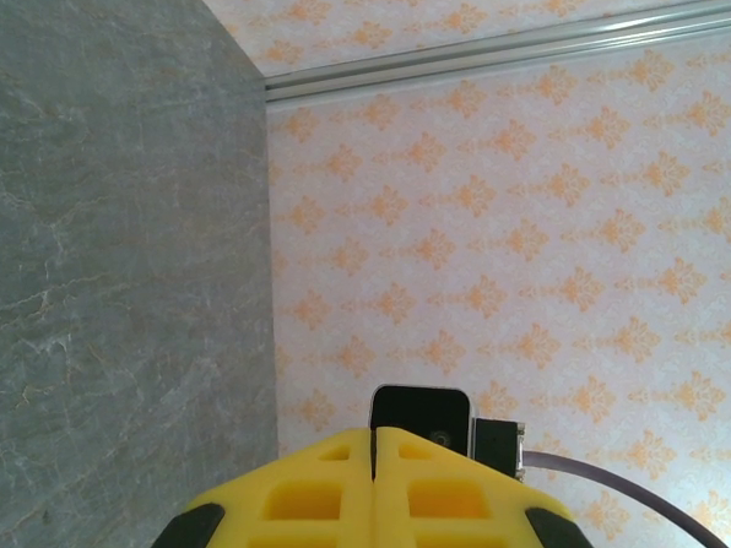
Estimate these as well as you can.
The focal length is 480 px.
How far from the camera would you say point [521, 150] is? about 667 millimeters
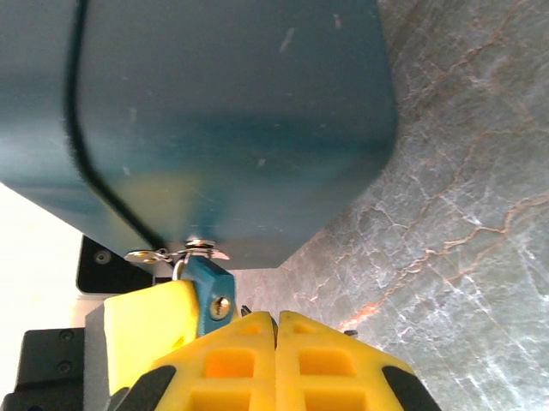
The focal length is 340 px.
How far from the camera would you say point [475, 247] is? about 122 millimeters
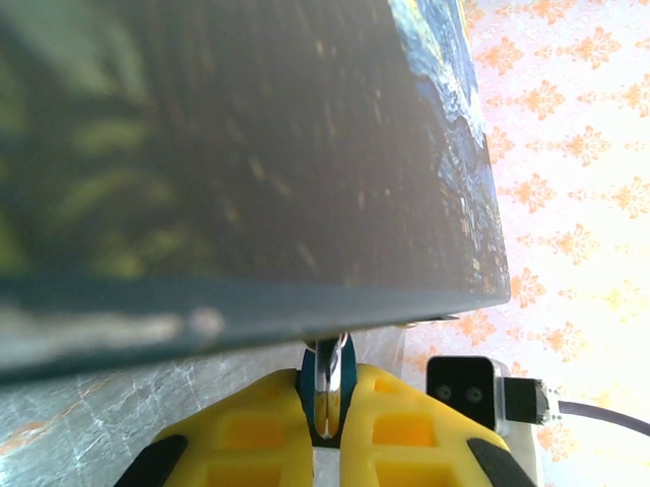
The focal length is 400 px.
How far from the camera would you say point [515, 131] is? about 610 millimeters
